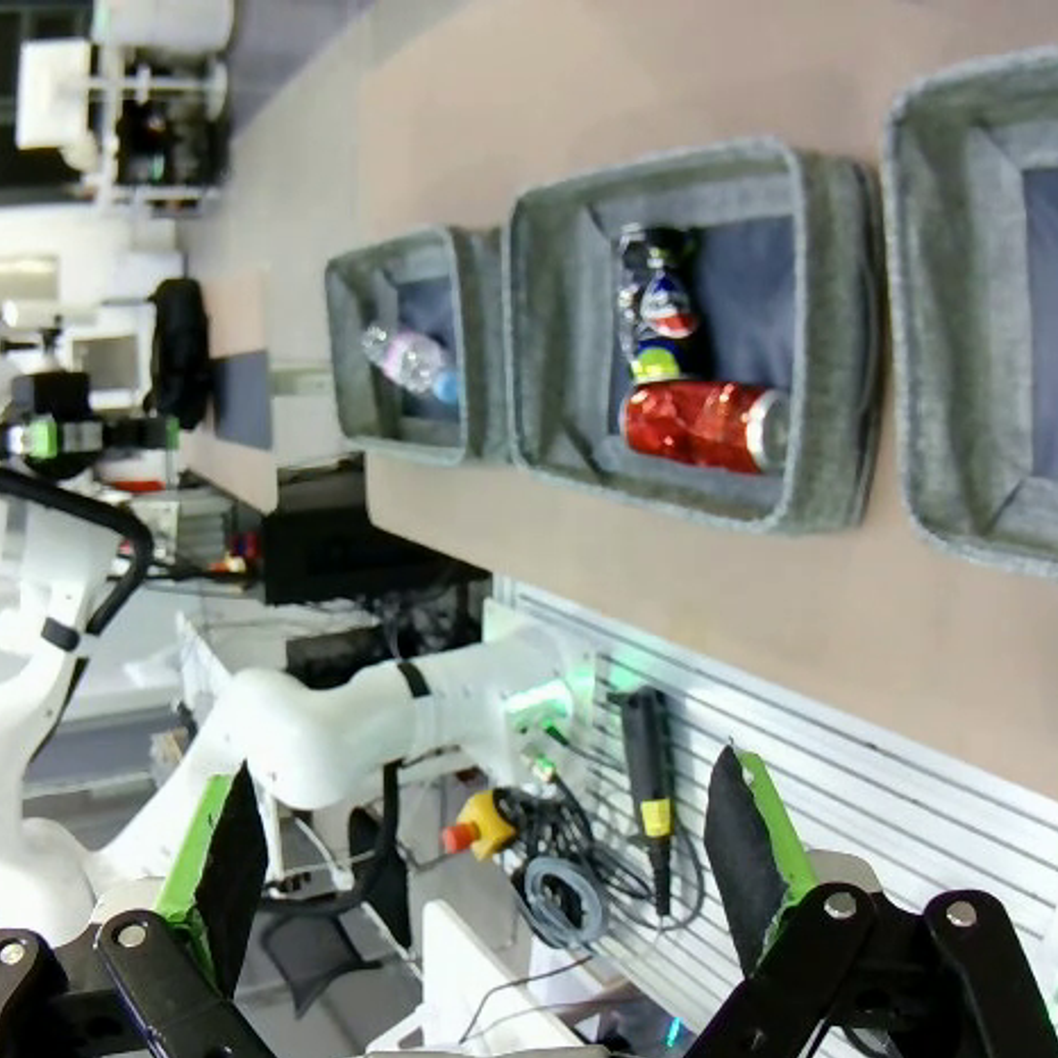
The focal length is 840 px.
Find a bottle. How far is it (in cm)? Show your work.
Location: (407, 357)
Endpoints: (403, 387), (420, 335)
Span in the image = √((420 − 403)² + (387 − 335)²) = 55 px
Real span ≈ 5.8 cm
Distance from the camera = focal length × real span / span in the image = 840 × 5.8 / 55 = 88.6 cm
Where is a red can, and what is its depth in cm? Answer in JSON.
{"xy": [725, 425], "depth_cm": 48.0}
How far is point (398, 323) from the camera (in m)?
0.95
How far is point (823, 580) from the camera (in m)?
0.49
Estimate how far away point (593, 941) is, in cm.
94.9
